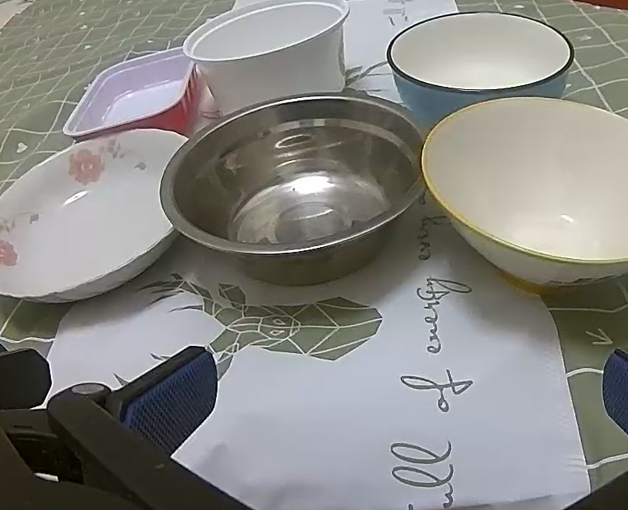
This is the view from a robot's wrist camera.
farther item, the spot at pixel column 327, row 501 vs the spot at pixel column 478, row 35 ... The spot at pixel column 478, row 35.
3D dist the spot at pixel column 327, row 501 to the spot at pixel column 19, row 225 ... 33.6 cm.
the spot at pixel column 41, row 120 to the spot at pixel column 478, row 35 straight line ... 47.5 cm.
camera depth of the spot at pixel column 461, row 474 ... 24.1 cm.
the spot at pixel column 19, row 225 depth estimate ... 44.0 cm.
